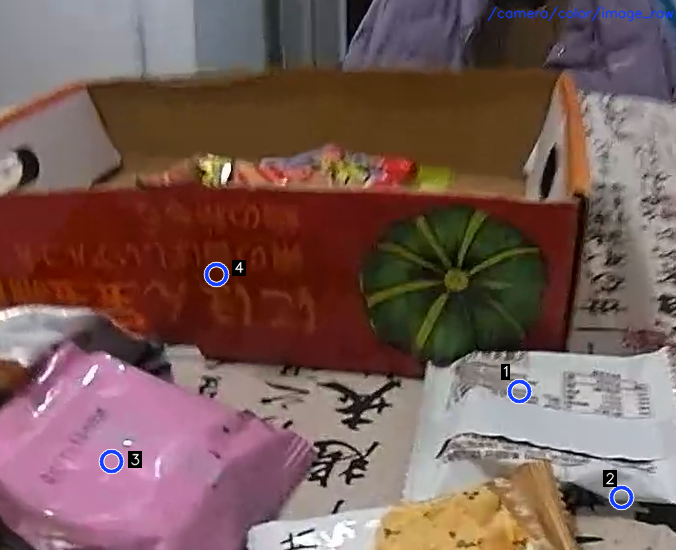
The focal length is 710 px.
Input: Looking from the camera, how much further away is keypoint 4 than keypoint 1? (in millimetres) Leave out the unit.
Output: 34
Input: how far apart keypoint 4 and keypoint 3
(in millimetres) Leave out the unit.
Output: 85
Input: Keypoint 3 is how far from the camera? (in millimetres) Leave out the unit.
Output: 168
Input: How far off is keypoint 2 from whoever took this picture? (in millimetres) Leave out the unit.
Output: 170
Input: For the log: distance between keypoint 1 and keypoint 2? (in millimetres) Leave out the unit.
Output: 46
